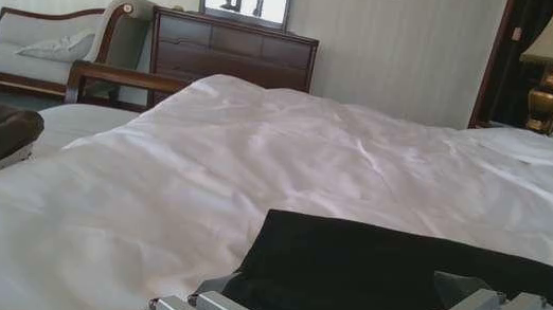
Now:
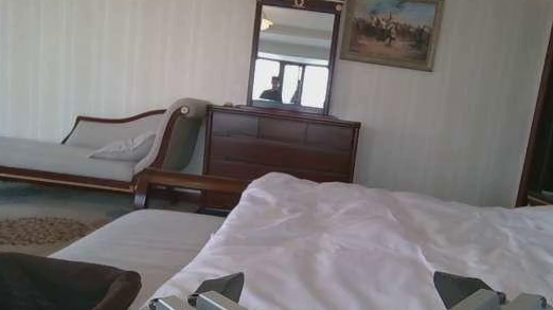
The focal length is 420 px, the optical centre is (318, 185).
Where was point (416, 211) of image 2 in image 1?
[364, 118]
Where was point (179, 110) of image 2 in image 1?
[122, 8]
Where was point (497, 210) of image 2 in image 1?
[444, 128]
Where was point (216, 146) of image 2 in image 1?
[164, 53]
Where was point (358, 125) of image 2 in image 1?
[316, 43]
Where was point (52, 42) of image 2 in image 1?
out of view
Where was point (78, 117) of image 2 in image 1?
[3, 9]
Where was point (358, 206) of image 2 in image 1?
[305, 107]
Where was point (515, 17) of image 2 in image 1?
out of view
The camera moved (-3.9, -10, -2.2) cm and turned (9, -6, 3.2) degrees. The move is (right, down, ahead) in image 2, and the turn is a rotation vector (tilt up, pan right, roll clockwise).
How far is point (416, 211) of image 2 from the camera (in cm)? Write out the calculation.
Same point in image 1: (364, 118)
Lens distortion: small
Corrected for the turn = (364, 118) rotated by (-9, 6, -3.2) degrees = (406, 180)
Shift in y = 180 - 211 = -31 px
Pixels from centre = 180 - 185 = -5 px
Depth = (focal length * move down - pixels from centre * move ahead) / shift = (420 * (-10) - (-5) * (-2.2)) / (-31) = (-4200 - 11) / (-31) = -4211 / (-31) = 135.8 cm
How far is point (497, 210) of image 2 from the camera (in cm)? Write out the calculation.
Same point in image 1: (444, 128)
Lens distortion: small
Corrected for the turn = (444, 128) rotated by (-9, 6, -3.2) degrees = (490, 185)
Shift in y = 185 - 210 = -25 px
Pixels from centre = 185 - 185 = 0 px
Depth = (focal length * move down - pixels from centre * move ahead) / shift = (420 * (-10) - 0 * (-2.2)) / (-25) = (-4200 - 0) / (-25) = -4200 / (-25) = 168.0 cm
